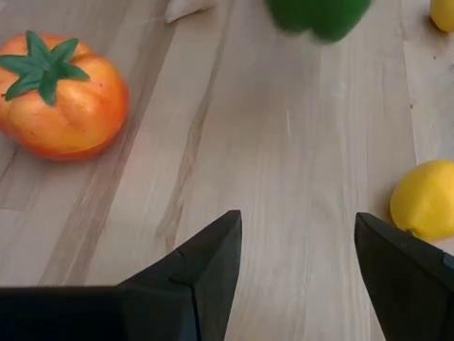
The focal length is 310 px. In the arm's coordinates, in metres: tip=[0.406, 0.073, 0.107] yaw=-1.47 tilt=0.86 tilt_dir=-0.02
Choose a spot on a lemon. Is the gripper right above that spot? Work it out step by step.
Lemon: pixel (435, 199)
Spot straight below the gripper: (264, 277)
Offset right in the picture: about 0.109 m
Offset up in the picture: about 0.045 m
Picture right, in the arm's axes = (cos(yaw), sin(yaw)) = (cos(-1.47), sin(-1.47)) = (0.101, -0.995)
Picture up, in the arm's axes = (-sin(yaw), cos(yaw)) = (0.995, 0.101)
Move = offset right * picture right + offset up * picture up = 0.109 * (0.101, -0.995) + 0.045 * (0.995, 0.101) = (0.056, -0.104) m
New position = tip + move = (0.406, 0.073) + (0.056, -0.104) = (0.462, -0.031) m
Distance to move = sqrt(0.056^2 + (-0.104)^2) = 0.118 m
Lined up (within 0.02 m)? 0.118 >= 0.02, so no
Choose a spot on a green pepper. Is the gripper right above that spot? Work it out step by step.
Green pepper: pixel (328, 17)
Spot straight below the gripper: (264, 277)
Offset right in the picture: about 0.026 m
Offset up in the picture: about 0.136 m
Picture right, in the arm's axes = (cos(yaw), sin(yaw)) = (cos(-1.47), sin(-1.47)) = (0.101, -0.995)
Picture up, in the arm's axes = (-sin(yaw), cos(yaw)) = (0.995, 0.101)
Move = offset right * picture right + offset up * picture up = 0.026 * (0.101, -0.995) + 0.136 * (0.995, 0.101) = (0.138, -0.012) m
New position = tip + move = (0.406, 0.073) + (0.138, -0.012) = (0.544, 0.061) m
Distance to move = sqrt(0.138^2 + (-0.012)^2) = 0.139 m
Lined up (within 0.02 m)? 0.139 >= 0.02, so no
